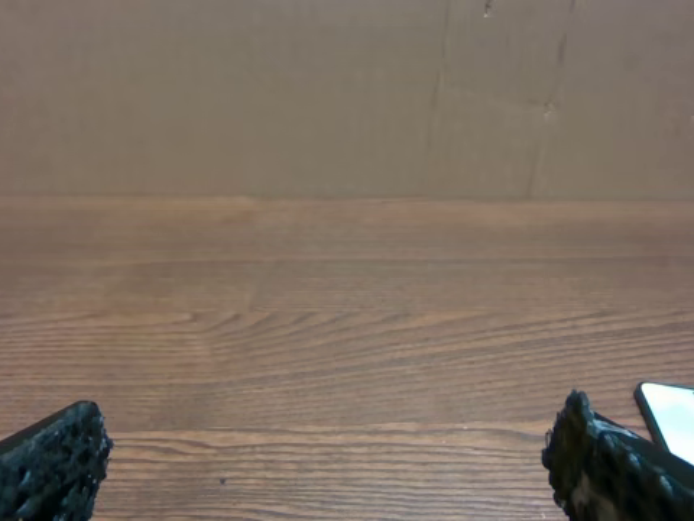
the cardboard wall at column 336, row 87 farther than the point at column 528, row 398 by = 23.3 centimetres
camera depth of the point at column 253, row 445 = 28.9 centimetres
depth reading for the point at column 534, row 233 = 55.7 centimetres
